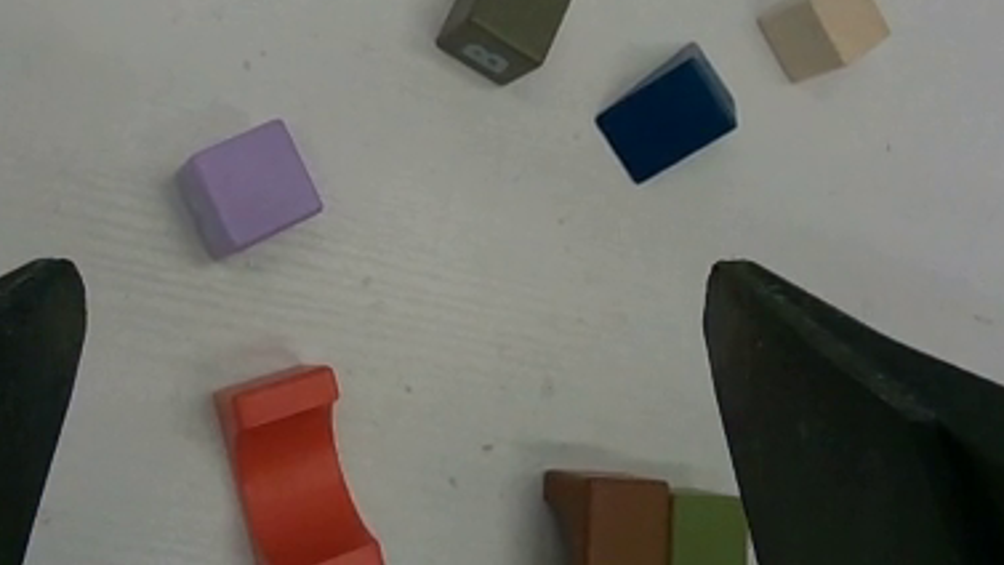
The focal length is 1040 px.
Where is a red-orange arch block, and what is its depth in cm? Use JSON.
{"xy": [299, 483], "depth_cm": 30.0}
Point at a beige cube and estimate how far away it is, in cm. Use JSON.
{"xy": [824, 25], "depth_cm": 38.4}
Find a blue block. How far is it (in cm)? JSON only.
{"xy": [667, 113], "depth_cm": 36.4}
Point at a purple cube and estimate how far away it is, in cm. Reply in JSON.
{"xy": [249, 185], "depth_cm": 29.0}
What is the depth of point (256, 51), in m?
0.329
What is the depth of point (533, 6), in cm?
33.7
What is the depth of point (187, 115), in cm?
31.7
